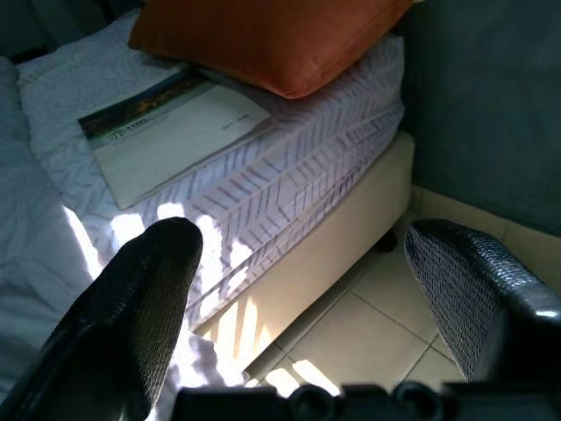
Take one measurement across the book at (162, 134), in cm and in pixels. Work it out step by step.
True size ≈ 20.6 cm
Edges: (98, 165), (242, 96)
Size in pixels = √((242 − 98)² + (165 − 96)²) = 160 px
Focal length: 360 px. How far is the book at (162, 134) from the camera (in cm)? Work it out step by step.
Depth = focal length × true size ÷ size in pixels = 360 × 20.6 ÷ 160 = 46.4 cm
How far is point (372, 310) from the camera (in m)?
0.758
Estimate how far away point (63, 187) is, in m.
0.430
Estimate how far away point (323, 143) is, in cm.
49.2
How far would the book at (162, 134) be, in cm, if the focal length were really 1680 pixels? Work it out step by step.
Depth = focal length × true size ÷ size in pixels = 1680 × 20.6 ÷ 160 = 216.3 cm
